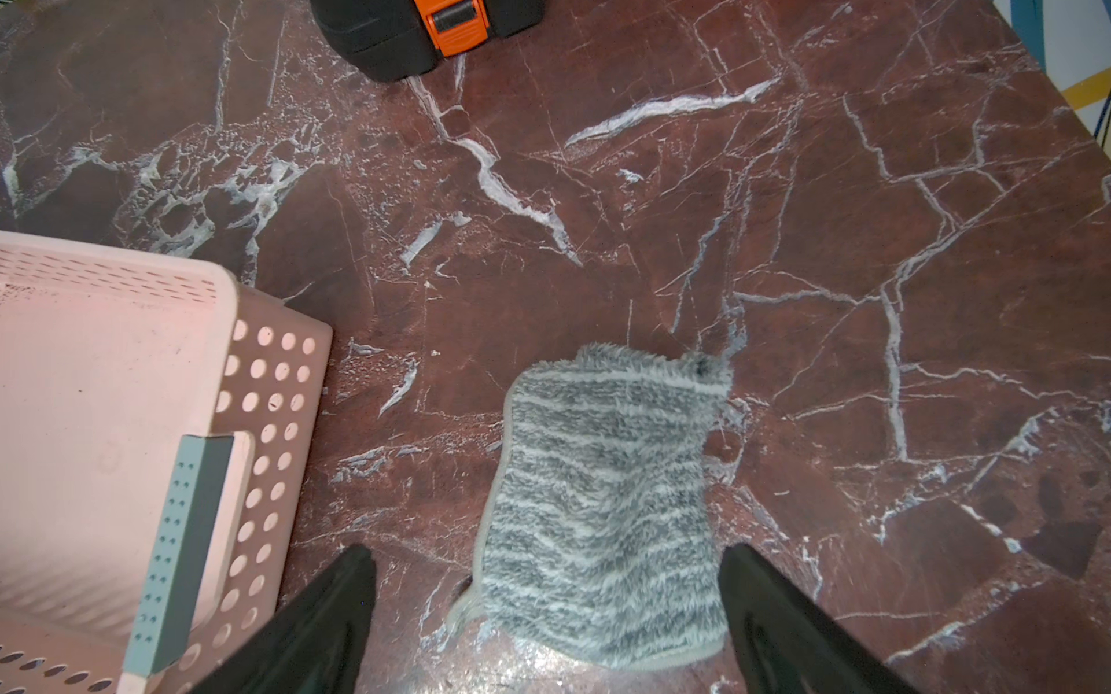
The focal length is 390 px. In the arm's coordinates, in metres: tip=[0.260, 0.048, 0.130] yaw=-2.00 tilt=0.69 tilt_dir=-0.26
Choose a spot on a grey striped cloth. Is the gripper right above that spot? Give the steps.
Grey striped cloth: at (601, 510)
Where the gripper would land: (571, 506)
Error right in the image ~ 0.013 m
Error up in the image ~ 0.000 m
Image right, in the arm's axes = (cos(yaw), sin(yaw)) = (cos(-2.00), sin(-2.00)) = (-0.416, -0.909)
Image up, in the arm's axes = (-sin(yaw), cos(yaw)) = (0.909, -0.416)
Move = error right * image right + error up * image up = 0.013 * (-0.416, -0.909) + 0.000 * (0.909, -0.416) = (-0.005, -0.012) m
Target = tip + move = (0.260, 0.048) + (-0.005, -0.012) = (0.255, 0.036) m
Distance to move = sqrt((-0.005)**2 + (-0.012)**2) = 0.013 m
Lined up (within 0.02 m)? 0.013 < 0.02, so yes
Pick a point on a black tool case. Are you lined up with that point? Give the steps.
Black tool case: at (391, 36)
Where the gripper would land: (571, 506)
Error right in the image ~ -0.102 m
Error up in the image ~ 0.236 m
Image right, in the arm's axes = (cos(yaw), sin(yaw)) = (cos(-2.00), sin(-2.00)) = (-0.416, -0.909)
Image up, in the arm's axes = (-sin(yaw), cos(yaw)) = (0.909, -0.416)
Move = error right * image right + error up * image up = -0.102 * (-0.416, -0.909) + 0.236 * (0.909, -0.416) = (0.257, -0.005) m
Target = tip + move = (0.260, 0.048) + (0.257, -0.005) = (0.517, 0.043) m
Distance to move = sqrt(0.257**2 + (-0.005)**2) = 0.257 m
Lined up (within 0.02 m)? 0.257 >= 0.02, so no
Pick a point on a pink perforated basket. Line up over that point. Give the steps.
Pink perforated basket: at (270, 391)
Where the gripper would land: (571, 506)
Error right in the image ~ -0.145 m
Error up in the image ~ 0.046 m
Image right, in the arm's axes = (cos(yaw), sin(yaw)) = (cos(-2.00), sin(-2.00)) = (-0.416, -0.909)
Image up, in the arm's axes = (-sin(yaw), cos(yaw)) = (0.909, -0.416)
Move = error right * image right + error up * image up = -0.145 * (-0.416, -0.909) + 0.046 * (0.909, -0.416) = (0.102, 0.113) m
Target = tip + move = (0.260, 0.048) + (0.102, 0.113) = (0.362, 0.161) m
Distance to move = sqrt(0.102**2 + 0.113**2) = 0.152 m
Lined up before the move (within 0.02 m)? 0.152 >= 0.02, so no
